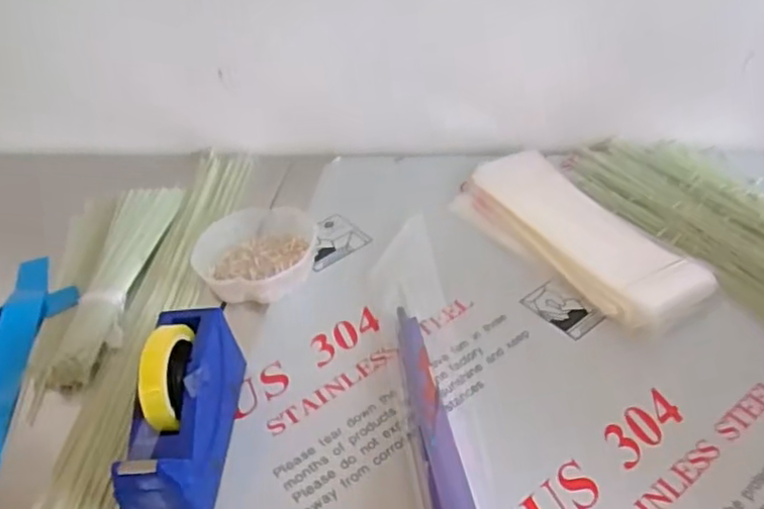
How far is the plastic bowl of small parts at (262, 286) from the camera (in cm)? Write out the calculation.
Edges: (191, 254), (314, 253)
Actual span ≈ 16.3 cm
Apparent span = √((314 - 191)² + (254 - 253)²) = 123 px
Focal length ≈ 660 px
Depth = focal length × actual span / apparent span = 660 × 16.3 / 123 = 87.5 cm
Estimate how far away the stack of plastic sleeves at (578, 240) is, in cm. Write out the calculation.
Edges: (475, 168), (689, 313)
Actual span ≈ 34.0 cm
Apparent span = √((689 - 475)² + (313 - 168)²) = 258 px
Depth = focal length × actual span / apparent span = 660 × 34.0 / 258 = 87.0 cm
